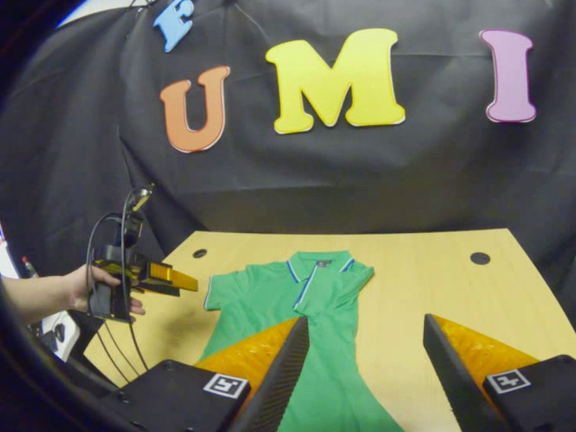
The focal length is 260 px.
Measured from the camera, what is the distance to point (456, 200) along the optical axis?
22.75 inches

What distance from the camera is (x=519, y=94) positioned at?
0.366 metres

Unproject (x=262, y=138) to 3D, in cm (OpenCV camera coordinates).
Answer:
(-8.2, -24.9, 70.2)

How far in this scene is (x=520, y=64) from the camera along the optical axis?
12.62 inches

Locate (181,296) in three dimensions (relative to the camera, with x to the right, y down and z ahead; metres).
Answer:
(-0.305, 0.242, 0.620)

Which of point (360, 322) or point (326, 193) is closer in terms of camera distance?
point (360, 322)

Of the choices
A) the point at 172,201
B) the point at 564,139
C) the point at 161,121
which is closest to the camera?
the point at 564,139

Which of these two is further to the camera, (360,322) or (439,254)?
(439,254)

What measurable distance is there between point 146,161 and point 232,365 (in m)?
0.988

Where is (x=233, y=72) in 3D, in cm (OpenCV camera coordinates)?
(-19.7, -47.6, 64.4)

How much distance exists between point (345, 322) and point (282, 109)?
1.990ft

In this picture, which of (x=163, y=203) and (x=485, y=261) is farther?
(x=163, y=203)

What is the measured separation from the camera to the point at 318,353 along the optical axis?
0.386 meters

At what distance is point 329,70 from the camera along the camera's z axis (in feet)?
1.807

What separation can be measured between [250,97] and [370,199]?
18.92 inches

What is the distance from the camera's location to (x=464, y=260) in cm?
50.5

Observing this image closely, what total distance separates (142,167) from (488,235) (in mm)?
1231

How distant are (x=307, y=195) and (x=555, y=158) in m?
0.751

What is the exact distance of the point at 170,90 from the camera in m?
0.724

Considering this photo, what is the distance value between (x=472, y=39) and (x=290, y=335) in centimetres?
76.3

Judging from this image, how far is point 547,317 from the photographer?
24.9cm

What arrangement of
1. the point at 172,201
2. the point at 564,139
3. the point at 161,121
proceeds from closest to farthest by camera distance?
the point at 564,139
the point at 161,121
the point at 172,201

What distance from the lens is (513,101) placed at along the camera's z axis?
38.4 cm
